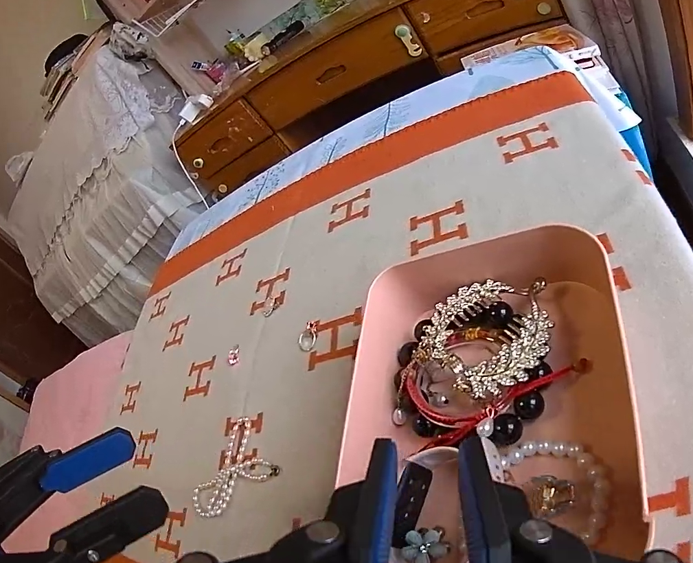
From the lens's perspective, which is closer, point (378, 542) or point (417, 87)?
point (378, 542)

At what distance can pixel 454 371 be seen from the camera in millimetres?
200

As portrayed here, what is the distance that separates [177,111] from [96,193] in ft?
1.422

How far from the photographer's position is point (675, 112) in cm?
65.9

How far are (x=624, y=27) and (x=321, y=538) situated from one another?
1.057 metres

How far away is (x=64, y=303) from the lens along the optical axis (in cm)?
194.7

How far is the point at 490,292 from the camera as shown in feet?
0.712

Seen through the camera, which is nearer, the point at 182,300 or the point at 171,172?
the point at 182,300

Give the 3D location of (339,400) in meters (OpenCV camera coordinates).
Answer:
(-0.006, 0.076, 0.263)

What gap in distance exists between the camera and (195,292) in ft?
1.699

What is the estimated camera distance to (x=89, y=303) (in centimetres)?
179.2

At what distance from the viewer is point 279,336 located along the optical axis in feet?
1.133

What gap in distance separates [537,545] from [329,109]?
3.886 feet

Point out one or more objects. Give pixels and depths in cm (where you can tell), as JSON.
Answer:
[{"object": "leaf comb", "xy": [494, 342], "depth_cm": 20.6}, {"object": "pearl bracelet", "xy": [590, 473]}, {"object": "blue flower", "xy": [423, 545], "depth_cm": 15.8}]

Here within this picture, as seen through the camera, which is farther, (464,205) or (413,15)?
(413,15)

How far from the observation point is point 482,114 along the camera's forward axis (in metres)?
0.379

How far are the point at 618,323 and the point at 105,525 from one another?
213mm

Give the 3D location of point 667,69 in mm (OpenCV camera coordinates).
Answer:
(629, -487, 609)
